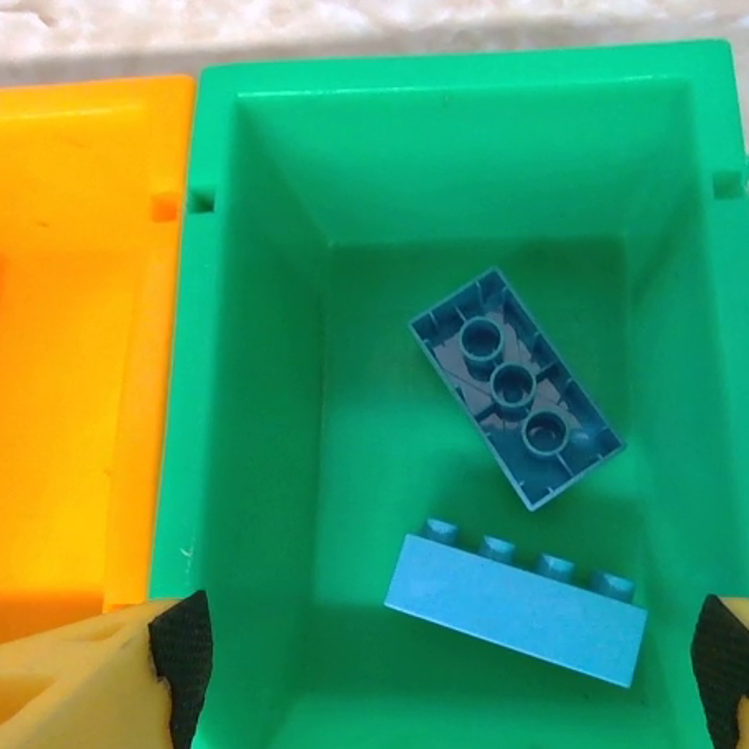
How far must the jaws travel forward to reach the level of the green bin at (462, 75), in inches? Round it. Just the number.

4

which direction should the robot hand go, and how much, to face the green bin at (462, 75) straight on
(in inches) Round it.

0 to the right and 3 up

